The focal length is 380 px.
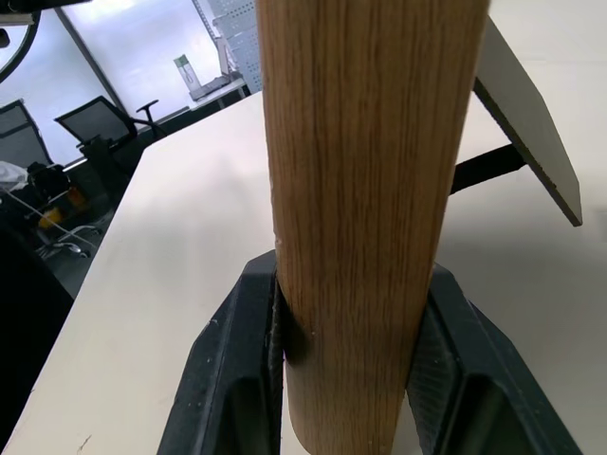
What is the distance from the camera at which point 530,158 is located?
0.288ft

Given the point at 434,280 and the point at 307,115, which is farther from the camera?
the point at 434,280

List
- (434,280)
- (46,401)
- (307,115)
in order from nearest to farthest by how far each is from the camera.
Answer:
(307,115) < (434,280) < (46,401)

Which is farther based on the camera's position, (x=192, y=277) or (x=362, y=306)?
(x=192, y=277)

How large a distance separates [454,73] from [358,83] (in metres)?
0.01

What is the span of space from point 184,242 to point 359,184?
0.722 feet

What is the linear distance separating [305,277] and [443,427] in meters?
0.03

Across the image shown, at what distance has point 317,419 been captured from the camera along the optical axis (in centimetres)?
8.7

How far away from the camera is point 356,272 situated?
6.2 cm

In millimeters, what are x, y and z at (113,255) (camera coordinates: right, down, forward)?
(-146, 22, 290)

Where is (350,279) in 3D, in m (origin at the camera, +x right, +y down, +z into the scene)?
(0.009, 0.009, 0.062)

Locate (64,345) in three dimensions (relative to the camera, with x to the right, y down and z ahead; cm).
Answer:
(-14.0, 7.0, 21.9)

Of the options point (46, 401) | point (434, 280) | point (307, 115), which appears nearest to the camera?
point (307, 115)

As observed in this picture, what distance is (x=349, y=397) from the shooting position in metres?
0.08

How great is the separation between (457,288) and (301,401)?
0.147ft

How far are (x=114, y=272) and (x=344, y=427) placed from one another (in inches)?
9.11

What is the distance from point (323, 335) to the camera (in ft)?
0.23

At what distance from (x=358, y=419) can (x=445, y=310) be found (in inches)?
1.45

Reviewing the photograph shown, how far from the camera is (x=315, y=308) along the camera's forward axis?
0.07m

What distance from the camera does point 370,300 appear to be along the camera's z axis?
0.211 feet

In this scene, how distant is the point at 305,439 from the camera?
0.10 m

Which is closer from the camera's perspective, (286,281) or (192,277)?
(286,281)

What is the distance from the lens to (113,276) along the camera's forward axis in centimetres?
26.2
